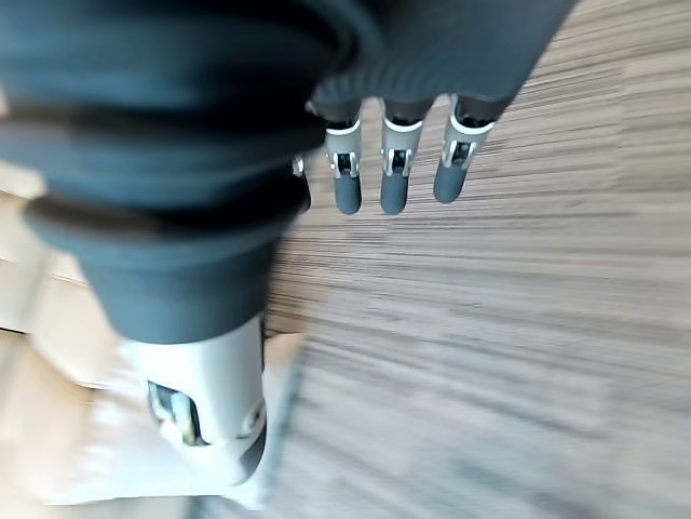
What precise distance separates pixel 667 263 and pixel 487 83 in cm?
63.8

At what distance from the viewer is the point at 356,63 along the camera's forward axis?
0.201 feet

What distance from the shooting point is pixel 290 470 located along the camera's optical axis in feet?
2.390

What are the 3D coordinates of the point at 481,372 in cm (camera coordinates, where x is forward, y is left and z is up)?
(59.2, -26.1, -16.7)

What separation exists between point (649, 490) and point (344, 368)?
0.496 meters

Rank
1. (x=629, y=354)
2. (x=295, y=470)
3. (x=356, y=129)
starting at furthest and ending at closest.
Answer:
(x=295, y=470) > (x=629, y=354) > (x=356, y=129)

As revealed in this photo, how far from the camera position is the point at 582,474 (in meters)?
0.484

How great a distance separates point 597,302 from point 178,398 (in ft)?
2.138

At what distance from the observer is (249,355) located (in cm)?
6.8

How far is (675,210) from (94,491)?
105.9 centimetres

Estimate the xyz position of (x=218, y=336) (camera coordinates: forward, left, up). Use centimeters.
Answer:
(5.9, 1.9, -1.1)

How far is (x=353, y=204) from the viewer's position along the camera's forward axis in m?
0.183

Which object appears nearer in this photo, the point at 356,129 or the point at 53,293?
the point at 356,129

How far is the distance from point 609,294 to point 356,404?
1.560 ft

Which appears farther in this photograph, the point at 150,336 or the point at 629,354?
the point at 629,354

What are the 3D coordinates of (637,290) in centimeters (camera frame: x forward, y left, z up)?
(51.5, -46.5, -2.2)

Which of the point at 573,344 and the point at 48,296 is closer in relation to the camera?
the point at 573,344

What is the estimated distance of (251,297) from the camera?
0.199 feet

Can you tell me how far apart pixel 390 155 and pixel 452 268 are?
0.569 metres

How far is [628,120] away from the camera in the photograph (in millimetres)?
581

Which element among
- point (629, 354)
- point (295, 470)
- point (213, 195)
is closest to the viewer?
point (213, 195)

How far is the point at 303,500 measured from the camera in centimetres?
69.3

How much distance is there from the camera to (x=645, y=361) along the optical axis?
0.486 m
